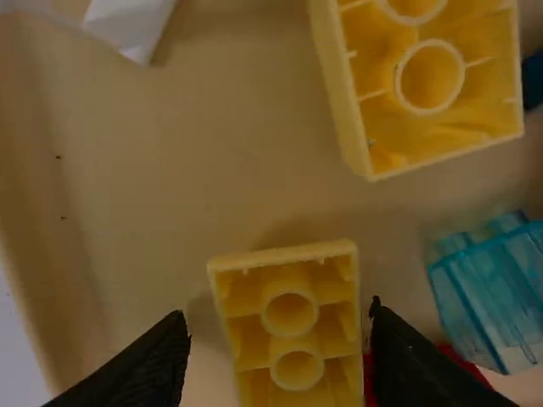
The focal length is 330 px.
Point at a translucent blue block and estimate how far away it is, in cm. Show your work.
Location: (492, 289)
Edges: (484, 225), (484, 367)
Span in pixels = 367 - 225 = 142 px
True span ≈ 4.0 cm
Depth = focal length * true span / span in pixels = 330 * 4.0 / 142 = 9.3 cm
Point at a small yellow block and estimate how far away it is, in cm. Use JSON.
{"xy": [293, 360], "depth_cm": 8.1}
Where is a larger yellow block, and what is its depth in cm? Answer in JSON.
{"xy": [433, 85], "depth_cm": 6.4}
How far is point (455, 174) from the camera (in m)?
0.092
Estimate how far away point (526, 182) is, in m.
0.094
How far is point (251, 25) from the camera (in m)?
0.078
